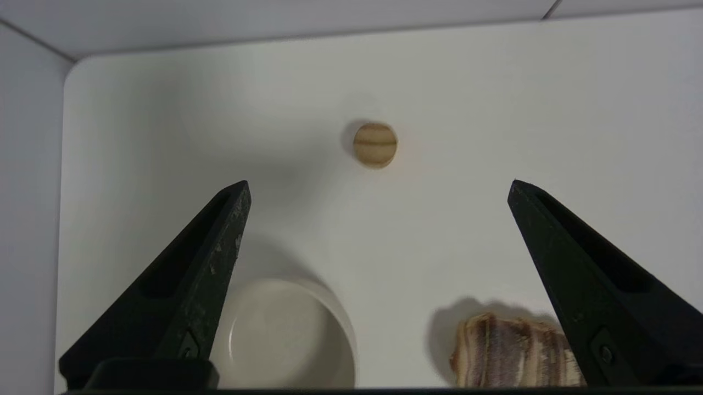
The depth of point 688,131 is 263 mm.
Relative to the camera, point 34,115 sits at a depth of 286 mm.
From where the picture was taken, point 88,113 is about 310 mm away.
